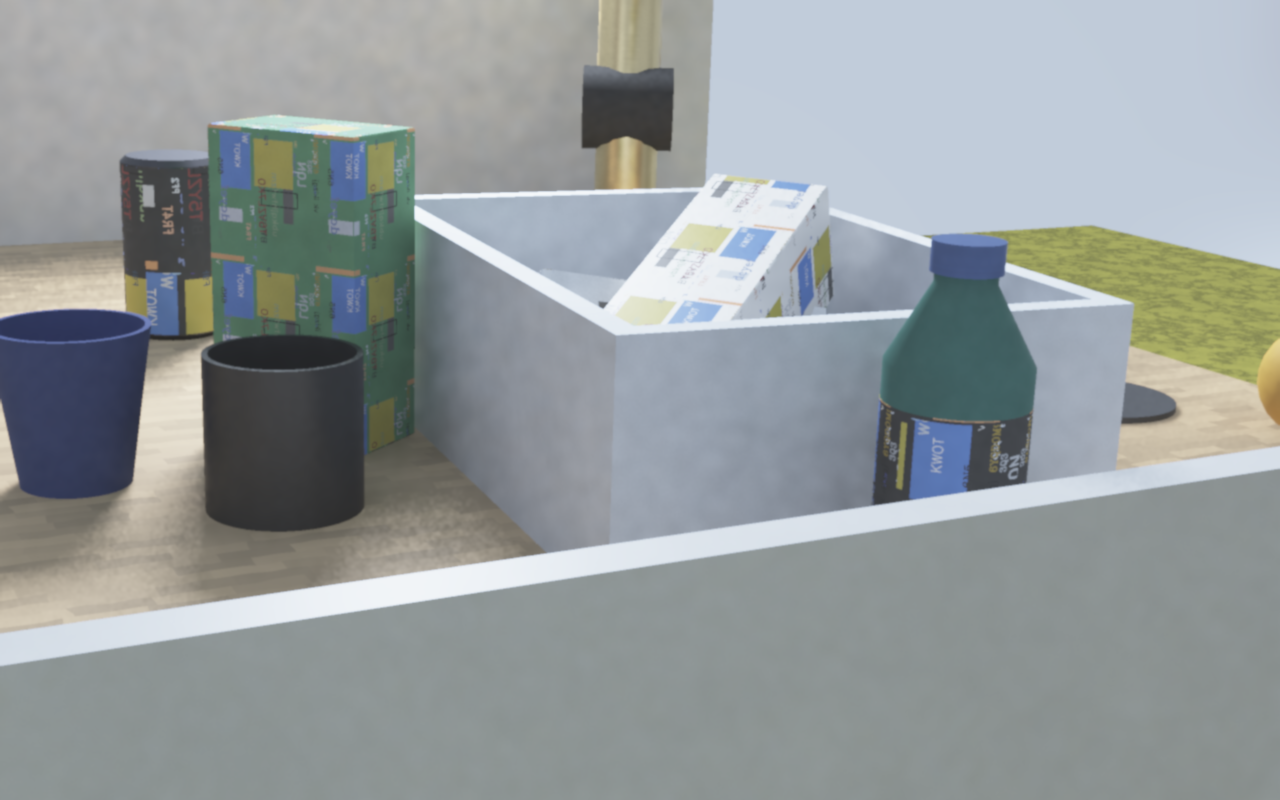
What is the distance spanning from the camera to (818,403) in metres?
0.76

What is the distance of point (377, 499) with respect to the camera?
877 mm

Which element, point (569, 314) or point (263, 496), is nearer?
point (569, 314)

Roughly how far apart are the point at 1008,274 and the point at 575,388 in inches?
9.90

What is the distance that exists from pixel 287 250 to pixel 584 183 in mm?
842

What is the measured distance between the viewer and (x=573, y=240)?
1.09 m

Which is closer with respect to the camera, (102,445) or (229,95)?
(102,445)

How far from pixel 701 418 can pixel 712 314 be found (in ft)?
0.48

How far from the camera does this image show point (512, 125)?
1697mm

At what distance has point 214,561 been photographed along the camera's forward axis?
30.92 inches

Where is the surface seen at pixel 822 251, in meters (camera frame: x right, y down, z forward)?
(0.102, -0.083, 0.980)

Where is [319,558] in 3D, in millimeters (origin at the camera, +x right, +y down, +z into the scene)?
(-145, 72, 794)

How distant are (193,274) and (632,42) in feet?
1.75

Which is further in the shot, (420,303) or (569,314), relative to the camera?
(420,303)

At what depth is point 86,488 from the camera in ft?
2.83

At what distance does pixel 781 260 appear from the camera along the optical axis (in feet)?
3.02

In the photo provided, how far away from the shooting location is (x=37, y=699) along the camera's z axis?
16.62 inches
